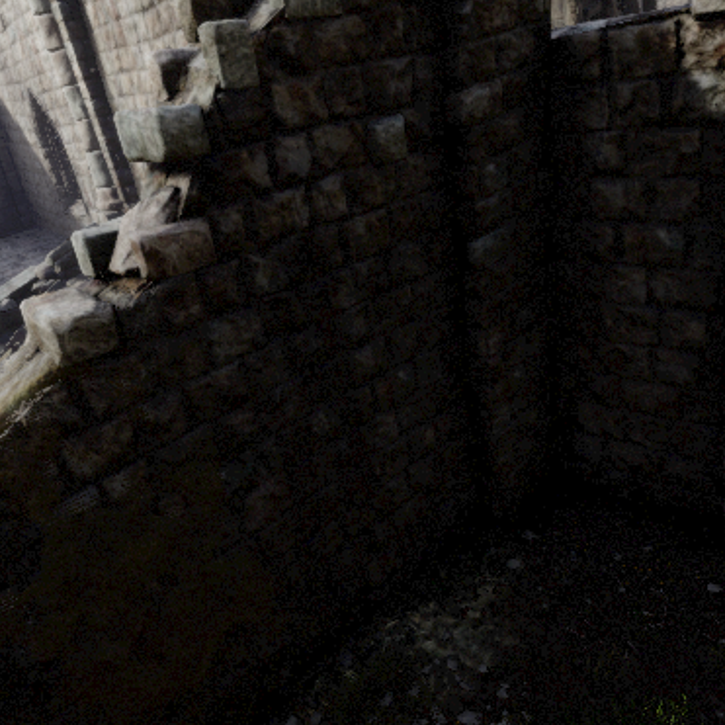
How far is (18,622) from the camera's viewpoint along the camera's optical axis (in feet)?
14.8

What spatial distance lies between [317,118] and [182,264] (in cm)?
167

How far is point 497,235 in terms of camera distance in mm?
6453

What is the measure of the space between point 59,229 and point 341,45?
17.0 meters

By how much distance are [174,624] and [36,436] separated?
2.13 metres

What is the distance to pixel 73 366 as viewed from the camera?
4.32m

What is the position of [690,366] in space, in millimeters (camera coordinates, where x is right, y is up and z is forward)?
(3611, -29, 6994)

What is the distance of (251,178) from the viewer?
15.9 feet

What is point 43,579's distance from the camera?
4.56 meters

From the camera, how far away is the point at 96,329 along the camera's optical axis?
14.2 ft

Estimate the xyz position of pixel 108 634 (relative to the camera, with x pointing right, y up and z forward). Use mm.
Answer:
(-2006, -2128, 4980)

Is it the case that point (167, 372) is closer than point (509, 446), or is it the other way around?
point (167, 372)

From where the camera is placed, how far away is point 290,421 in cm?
575

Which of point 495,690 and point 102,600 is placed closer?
point 102,600

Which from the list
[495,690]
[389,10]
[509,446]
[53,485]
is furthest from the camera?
[509,446]

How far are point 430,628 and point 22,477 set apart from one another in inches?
182

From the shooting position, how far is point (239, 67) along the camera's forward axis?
4487 millimetres

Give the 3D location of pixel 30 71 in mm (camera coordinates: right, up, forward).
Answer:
(-8283, 7265, 15046)

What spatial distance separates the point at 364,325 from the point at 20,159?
18135mm

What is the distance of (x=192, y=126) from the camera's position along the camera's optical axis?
4.37m

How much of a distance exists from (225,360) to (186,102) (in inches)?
80.1

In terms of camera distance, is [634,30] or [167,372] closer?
[167,372]

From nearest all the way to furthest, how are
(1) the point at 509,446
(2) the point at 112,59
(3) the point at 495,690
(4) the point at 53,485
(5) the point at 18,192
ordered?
(4) the point at 53,485
(3) the point at 495,690
(1) the point at 509,446
(2) the point at 112,59
(5) the point at 18,192
